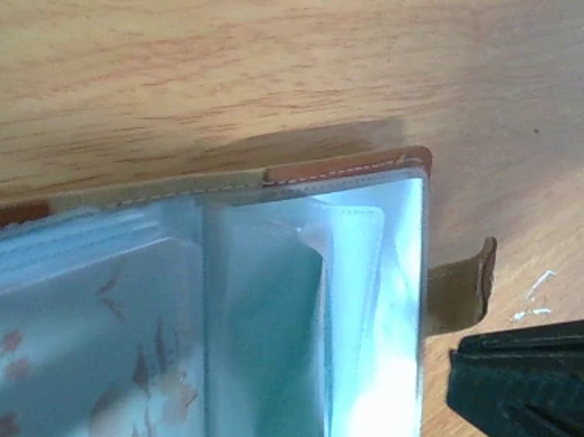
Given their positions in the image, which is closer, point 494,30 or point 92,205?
point 92,205

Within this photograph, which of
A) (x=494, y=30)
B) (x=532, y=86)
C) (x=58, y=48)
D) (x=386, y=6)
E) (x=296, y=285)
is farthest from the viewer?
(x=532, y=86)

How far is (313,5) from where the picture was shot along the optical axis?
13.8 cm

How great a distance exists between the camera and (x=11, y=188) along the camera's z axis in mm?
98

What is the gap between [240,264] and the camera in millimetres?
124

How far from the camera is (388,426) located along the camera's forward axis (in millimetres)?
159

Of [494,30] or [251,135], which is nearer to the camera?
[251,135]

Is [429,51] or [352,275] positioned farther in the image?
[429,51]

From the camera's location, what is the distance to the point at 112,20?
0.345ft

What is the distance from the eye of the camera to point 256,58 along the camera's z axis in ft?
0.42

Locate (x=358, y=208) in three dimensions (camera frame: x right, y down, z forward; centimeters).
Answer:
(1.6, -0.2, 14.3)

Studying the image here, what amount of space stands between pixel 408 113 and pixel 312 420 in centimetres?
8.8

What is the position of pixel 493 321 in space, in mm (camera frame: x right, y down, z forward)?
(83, 42, 244)

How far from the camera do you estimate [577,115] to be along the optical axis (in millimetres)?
263

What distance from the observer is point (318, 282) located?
5.26 inches

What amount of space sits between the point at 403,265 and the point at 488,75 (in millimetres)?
83

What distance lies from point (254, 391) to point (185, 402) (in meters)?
0.02

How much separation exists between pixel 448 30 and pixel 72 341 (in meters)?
0.14

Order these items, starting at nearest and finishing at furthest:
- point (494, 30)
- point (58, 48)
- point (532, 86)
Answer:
point (58, 48)
point (494, 30)
point (532, 86)

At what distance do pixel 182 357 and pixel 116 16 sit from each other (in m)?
0.06

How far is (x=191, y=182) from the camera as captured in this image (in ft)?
0.39

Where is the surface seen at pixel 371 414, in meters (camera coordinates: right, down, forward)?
(0.021, 0.051, 0.154)

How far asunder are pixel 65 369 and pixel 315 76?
83mm
